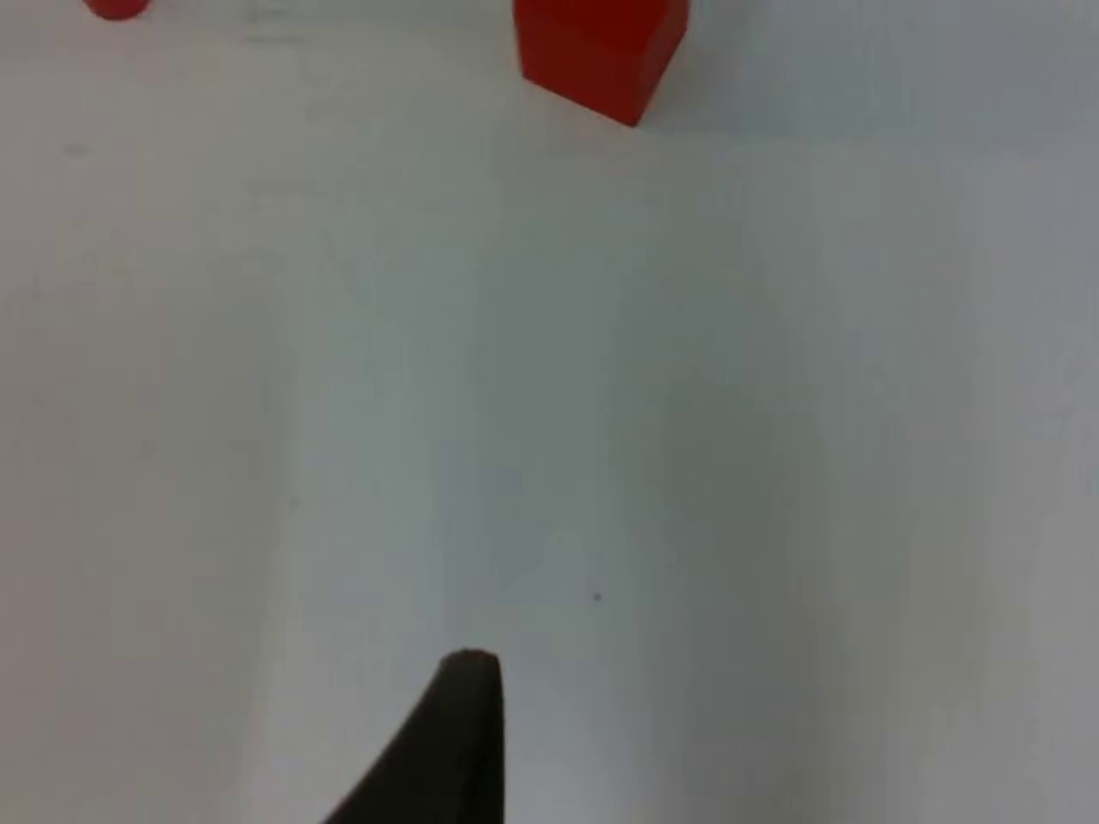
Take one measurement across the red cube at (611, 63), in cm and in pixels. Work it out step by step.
True size ≈ 5.6 cm
Opposite edges: (521, 63), (670, 63)
Size in pixels = 670 - 521 = 149 px
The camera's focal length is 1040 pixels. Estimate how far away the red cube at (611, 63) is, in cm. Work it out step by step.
Depth = focal length * true size / size in pixels = 1040 * 5.6 / 149 = 39.1 cm
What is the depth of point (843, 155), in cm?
39.7
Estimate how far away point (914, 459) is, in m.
0.366
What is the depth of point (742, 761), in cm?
34.4
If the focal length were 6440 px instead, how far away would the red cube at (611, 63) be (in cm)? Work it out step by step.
Depth = focal length * true size / size in pixels = 6440 * 5.6 / 149 = 242.0 cm
